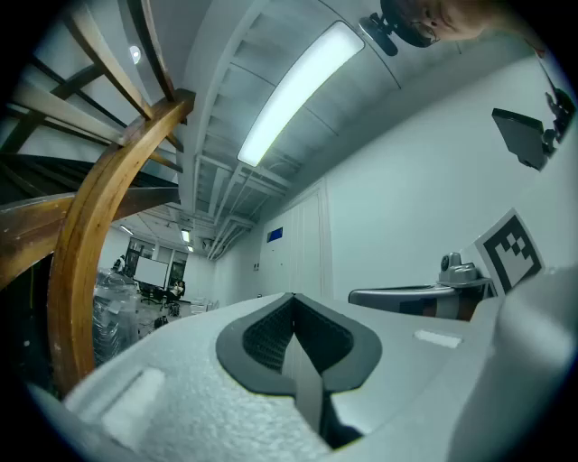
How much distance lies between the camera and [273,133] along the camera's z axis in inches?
32.65

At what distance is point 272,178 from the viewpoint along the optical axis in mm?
1314

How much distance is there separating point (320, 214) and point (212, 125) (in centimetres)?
128.9

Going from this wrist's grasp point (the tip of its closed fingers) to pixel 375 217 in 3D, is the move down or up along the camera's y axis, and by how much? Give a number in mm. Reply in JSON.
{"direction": "up", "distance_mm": 105}

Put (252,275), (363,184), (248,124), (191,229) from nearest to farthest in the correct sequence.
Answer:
(363,184), (248,124), (252,275), (191,229)

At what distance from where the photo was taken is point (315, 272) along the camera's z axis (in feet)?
2.807

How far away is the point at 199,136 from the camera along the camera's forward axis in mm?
929

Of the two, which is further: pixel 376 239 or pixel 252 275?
pixel 252 275

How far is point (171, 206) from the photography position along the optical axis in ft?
6.333

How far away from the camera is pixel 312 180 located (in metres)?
1.210

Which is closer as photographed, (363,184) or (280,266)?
(363,184)

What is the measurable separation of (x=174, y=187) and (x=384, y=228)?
223.3 cm

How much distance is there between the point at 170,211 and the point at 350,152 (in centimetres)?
312.5

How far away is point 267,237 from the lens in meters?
1.518

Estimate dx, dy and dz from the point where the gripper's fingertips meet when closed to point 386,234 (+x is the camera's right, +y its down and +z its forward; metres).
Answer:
(0.447, -0.023, 0.456)

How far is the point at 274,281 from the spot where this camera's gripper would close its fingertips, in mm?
1179

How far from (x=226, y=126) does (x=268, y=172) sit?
24.06 inches

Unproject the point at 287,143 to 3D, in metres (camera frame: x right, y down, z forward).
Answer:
(-0.023, -0.829, 1.216)

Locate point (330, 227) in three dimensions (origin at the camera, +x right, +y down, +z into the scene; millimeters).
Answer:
(267, 0, 864)

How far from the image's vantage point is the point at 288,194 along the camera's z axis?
154.5 cm

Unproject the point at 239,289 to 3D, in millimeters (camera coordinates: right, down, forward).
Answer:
(-828, 1018, 2058)

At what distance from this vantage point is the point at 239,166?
46.38 inches

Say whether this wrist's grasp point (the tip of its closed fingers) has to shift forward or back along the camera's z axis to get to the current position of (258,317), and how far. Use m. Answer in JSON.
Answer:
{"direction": "back", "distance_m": 0.043}

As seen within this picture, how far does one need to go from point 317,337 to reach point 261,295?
1403 mm

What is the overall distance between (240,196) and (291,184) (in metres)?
0.769

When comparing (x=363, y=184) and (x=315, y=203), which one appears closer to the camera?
(x=363, y=184)

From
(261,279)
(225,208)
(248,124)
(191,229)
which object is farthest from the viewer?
(191,229)
